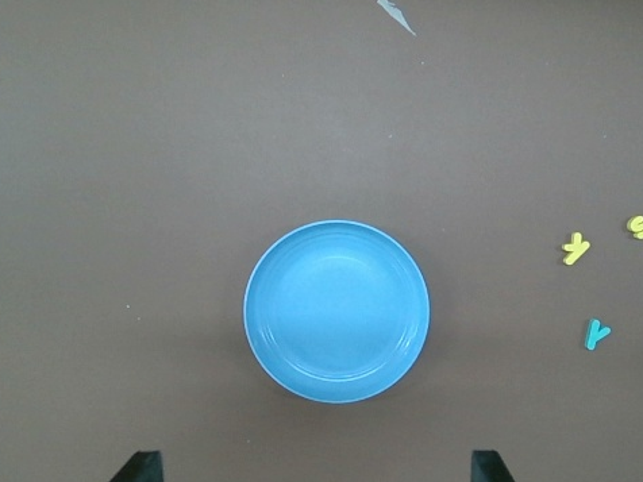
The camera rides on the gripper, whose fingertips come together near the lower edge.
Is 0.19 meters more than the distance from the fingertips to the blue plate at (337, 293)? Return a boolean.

false

